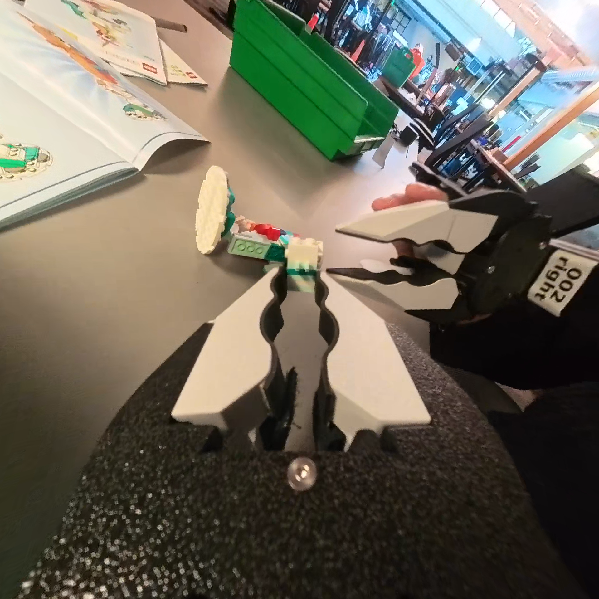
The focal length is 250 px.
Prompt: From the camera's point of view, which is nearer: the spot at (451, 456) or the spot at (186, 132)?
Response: spot at (451, 456)

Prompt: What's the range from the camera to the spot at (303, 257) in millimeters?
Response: 134

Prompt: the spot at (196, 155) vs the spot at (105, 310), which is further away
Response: spot at (196, 155)

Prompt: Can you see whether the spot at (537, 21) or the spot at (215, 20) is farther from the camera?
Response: spot at (537, 21)

